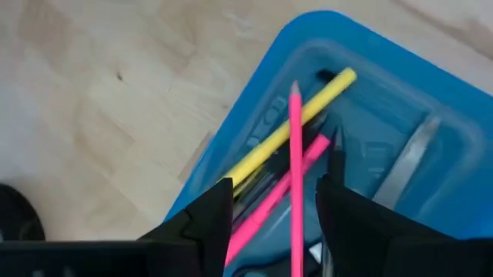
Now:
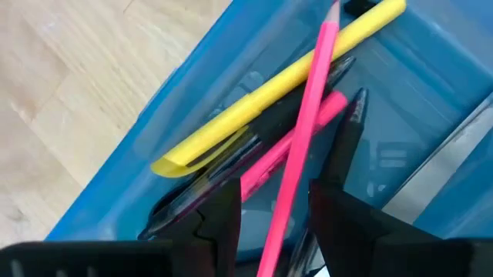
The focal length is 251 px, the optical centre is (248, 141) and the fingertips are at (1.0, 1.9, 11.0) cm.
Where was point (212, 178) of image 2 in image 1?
[244, 202]
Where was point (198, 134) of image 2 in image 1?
[232, 171]
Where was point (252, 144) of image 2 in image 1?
[267, 176]
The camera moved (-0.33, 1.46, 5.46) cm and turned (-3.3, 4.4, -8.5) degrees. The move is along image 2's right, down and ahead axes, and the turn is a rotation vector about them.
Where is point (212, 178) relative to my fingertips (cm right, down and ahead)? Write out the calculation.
In image 1: (244, 202)
Lens distortion: small
Corrected for the turn = (244, 202) rotated by (3.3, -4.4, 8.5) degrees = (217, 185)
Disparity in y = 185 - 178 = 7 px, too small to triangulate
Depth by eye ~ 12.0 cm
Right of the camera = (x - centre x) * depth / focal length = (212 - 248) * 12.0 / 251 = -1.7 cm
Down from the camera = (y - centre y) * depth / focal length = (178 - 141) * 12.0 / 251 = 1.8 cm
Offset = (right, down, depth) - fingertips = (-1.7, 1.8, 12.0) - (1.0, 1.9, 11.0) = (-2.7, -0.1, 1.0) cm
Between the fingers? maybe
